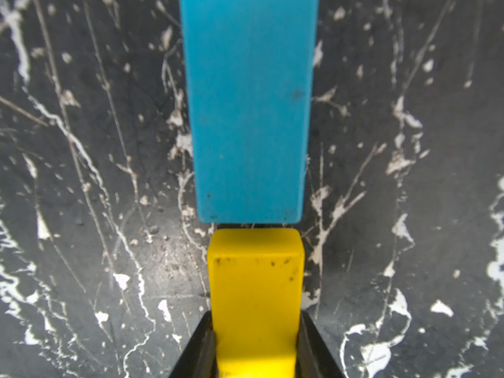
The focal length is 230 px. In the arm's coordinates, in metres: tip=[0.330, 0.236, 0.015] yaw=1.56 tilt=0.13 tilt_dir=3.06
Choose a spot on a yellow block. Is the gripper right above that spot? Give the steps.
Yellow block: pixel (255, 258)
Spot straight below the gripper: (261, 322)
Offset right in the image ≈ -0.002 m
Offset up in the image ≈ 0.041 m
Image right, in the arm's axes = (cos(yaw), sin(yaw)) = (cos(1.56), sin(1.56)) = (0.011, 1.000)
Image up, in the arm's axes = (-sin(yaw), cos(yaw)) = (-1.000, 0.011)
Move = offset right * image right + offset up * image up = -0.002 * (0.011, 1.000) + 0.041 * (-1.000, 0.011) = (-0.041, -0.002) m
Goal = tip + move = (0.330, 0.236) + (-0.041, -0.002) = (0.289, 0.234) m
Length of the move = sqrt((-0.041)^2 + (-0.002)^2) = 0.041 m
Lined up (within 0.02 m)? 0.041 >= 0.02, so no
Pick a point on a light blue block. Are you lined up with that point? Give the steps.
Light blue block: pixel (239, 151)
Spot straight below the gripper: (261, 322)
Offset right in the image ≈ -0.006 m
Offset up in the image ≈ 0.068 m
Image right, in the arm's axes = (cos(yaw), sin(yaw)) = (cos(1.56), sin(1.56)) = (0.011, 1.000)
Image up, in the arm's axes = (-sin(yaw), cos(yaw)) = (-1.000, 0.011)
Move = offset right * image right + offset up * image up = -0.006 * (0.011, 1.000) + 0.068 * (-1.000, 0.011) = (-0.068, -0.005) m
Goal = tip + move = (0.330, 0.236) + (-0.068, -0.005) = (0.262, 0.231) m
Length of the move = sqrt((-0.068)^2 + (-0.005)^2) = 0.068 m
Lined up (within 0.02 m)? 0.068 >= 0.02, so no
